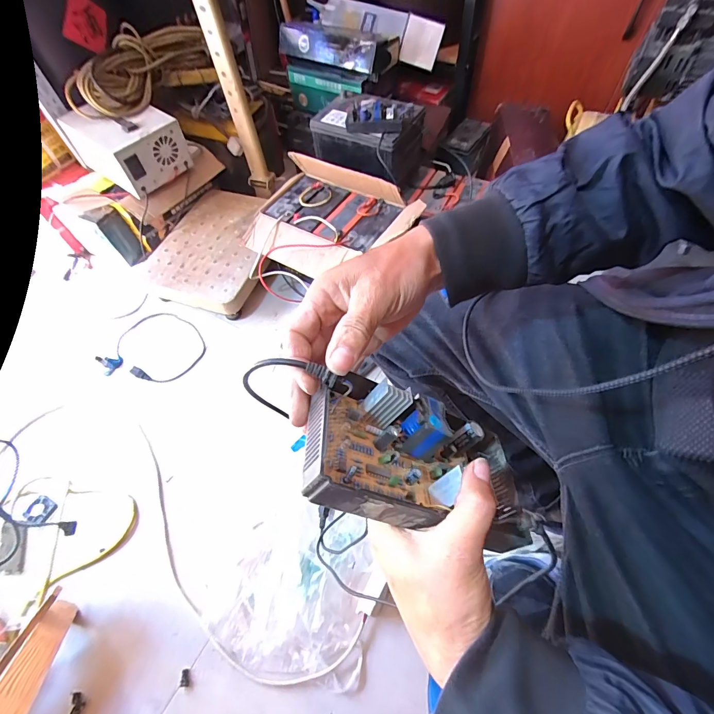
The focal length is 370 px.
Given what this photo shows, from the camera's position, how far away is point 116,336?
989mm

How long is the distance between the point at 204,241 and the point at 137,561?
787 millimetres

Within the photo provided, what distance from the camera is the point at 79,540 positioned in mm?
737

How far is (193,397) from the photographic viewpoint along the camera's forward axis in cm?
90.8

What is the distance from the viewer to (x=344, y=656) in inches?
24.85

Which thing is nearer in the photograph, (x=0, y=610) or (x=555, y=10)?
(x=0, y=610)

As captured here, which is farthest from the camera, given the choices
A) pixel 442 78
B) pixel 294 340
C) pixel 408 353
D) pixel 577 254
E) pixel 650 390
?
pixel 442 78

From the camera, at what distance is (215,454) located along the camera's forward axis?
82.7 centimetres

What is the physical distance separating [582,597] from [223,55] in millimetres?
1159

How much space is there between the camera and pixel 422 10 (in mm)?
1002

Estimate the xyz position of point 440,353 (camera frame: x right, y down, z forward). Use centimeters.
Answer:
(10.8, -0.5, 48.5)

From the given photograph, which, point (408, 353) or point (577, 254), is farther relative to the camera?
point (408, 353)

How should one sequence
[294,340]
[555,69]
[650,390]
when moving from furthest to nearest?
[555,69] → [650,390] → [294,340]

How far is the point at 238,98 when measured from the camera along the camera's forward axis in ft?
3.10

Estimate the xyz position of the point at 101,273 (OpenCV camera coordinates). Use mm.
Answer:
(-808, -263, 1179)

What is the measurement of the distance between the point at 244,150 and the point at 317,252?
1.543ft

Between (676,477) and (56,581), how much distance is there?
97.1cm

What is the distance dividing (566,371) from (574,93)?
1.07 m

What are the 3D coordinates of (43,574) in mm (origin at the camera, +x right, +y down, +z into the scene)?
(-614, 425, 731)

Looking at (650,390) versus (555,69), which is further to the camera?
(555,69)

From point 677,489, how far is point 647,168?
0.27 meters

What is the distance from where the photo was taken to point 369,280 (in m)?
0.27

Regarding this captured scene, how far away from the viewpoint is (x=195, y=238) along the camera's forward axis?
1049 millimetres
